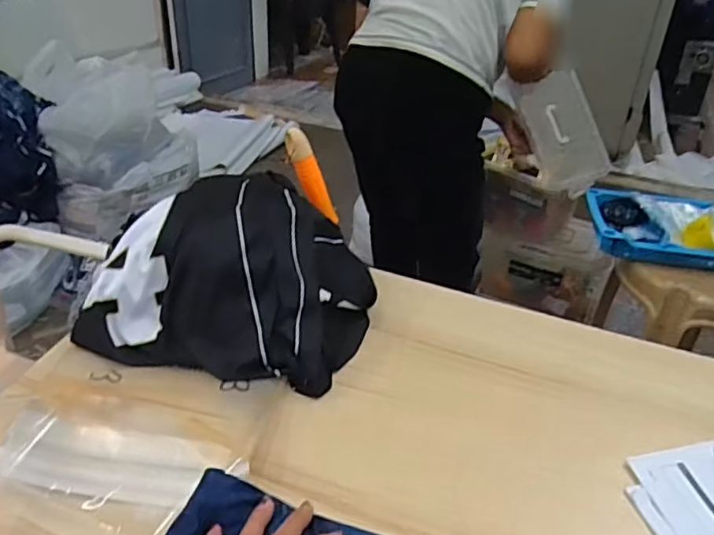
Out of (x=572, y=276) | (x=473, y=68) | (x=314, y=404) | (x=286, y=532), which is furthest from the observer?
(x=572, y=276)

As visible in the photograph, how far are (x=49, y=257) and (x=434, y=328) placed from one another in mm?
1429

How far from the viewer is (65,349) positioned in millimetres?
626

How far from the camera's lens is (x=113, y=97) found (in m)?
1.784

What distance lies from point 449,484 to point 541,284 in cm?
120.2

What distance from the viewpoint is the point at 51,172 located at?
1.824 meters

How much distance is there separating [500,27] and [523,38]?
0.059 metres

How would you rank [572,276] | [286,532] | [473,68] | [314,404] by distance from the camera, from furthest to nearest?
[572,276] > [473,68] > [314,404] > [286,532]

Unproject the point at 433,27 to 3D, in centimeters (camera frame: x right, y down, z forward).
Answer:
(15.1, -47.3, 120.0)

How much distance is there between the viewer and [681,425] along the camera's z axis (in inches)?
22.33

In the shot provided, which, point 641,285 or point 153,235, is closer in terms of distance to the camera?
point 153,235

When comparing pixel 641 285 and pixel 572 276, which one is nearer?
pixel 641 285

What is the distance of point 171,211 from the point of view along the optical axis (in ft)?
2.098

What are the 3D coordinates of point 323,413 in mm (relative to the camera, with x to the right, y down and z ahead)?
(-32, 141, 588)

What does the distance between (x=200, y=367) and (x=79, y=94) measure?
1.475m

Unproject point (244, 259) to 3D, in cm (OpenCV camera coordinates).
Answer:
(-11.3, -0.8, 61.0)

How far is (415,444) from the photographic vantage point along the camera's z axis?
57.1 centimetres

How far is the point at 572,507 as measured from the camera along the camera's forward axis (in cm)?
50.6

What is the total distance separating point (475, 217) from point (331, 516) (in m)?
1.001

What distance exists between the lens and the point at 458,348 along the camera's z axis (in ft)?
2.199

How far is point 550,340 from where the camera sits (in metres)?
0.670

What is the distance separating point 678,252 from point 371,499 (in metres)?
1.085

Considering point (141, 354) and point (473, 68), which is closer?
point (141, 354)
